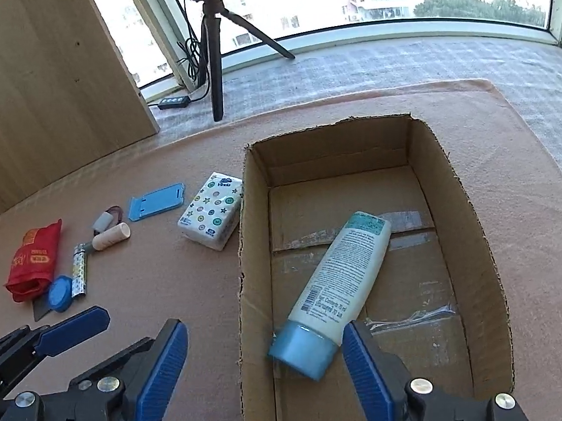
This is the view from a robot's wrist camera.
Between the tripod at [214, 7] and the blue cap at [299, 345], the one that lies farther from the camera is the tripod.
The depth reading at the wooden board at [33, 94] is 36.5 cm.
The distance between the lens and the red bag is 34.4 cm.
